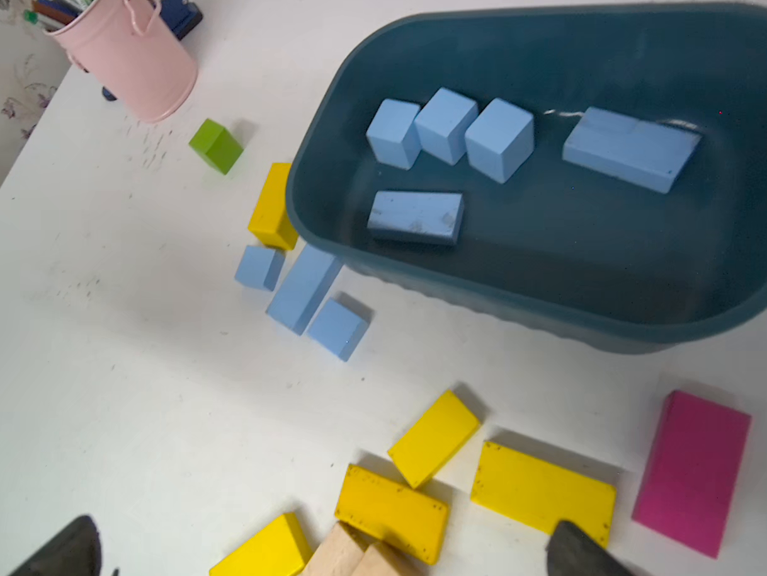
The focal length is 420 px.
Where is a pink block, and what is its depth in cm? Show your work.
Pixel: (689, 480)
Endpoints: (674, 538), (714, 402)
Size in the image = √((714 - 674)² + (538 - 402)²) = 142 px
Actual size ≈ 6.0 cm
Distance from the camera = focal length × actual size / size in the image = 420 × 6.0 / 142 = 17.7 cm
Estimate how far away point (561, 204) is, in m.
0.266
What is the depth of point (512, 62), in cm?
28.4
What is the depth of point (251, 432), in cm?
30.0
